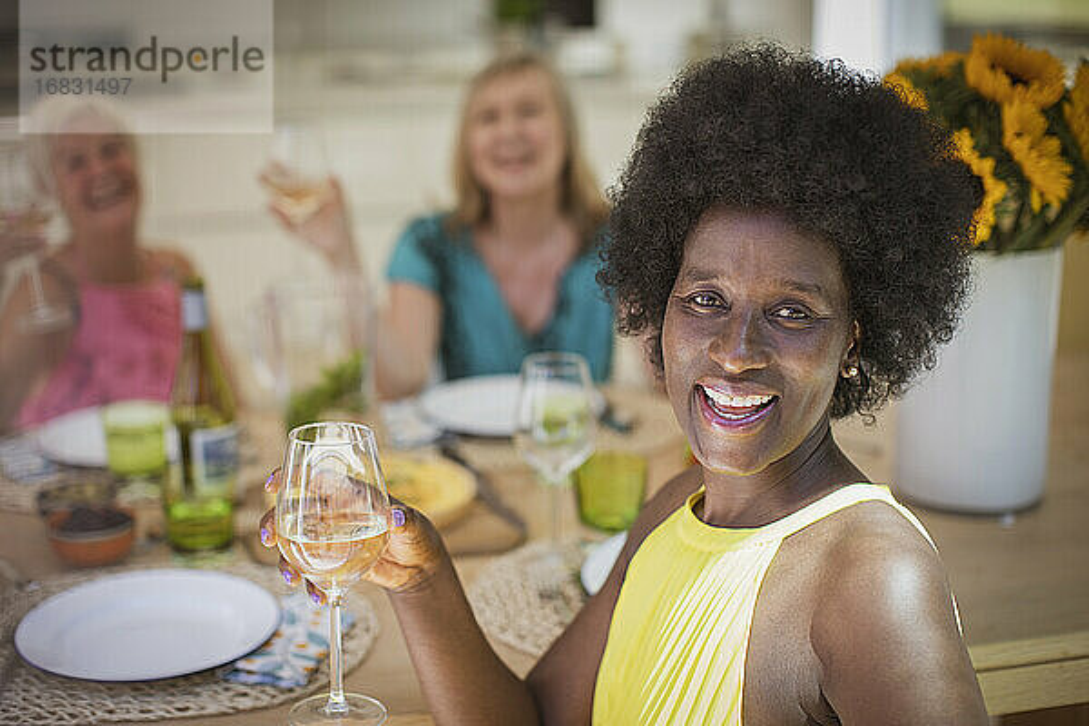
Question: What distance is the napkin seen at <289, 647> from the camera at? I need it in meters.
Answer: 1.72 meters

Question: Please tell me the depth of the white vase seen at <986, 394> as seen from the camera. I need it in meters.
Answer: 2.02 meters

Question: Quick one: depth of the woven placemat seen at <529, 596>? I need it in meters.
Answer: 1.84 meters

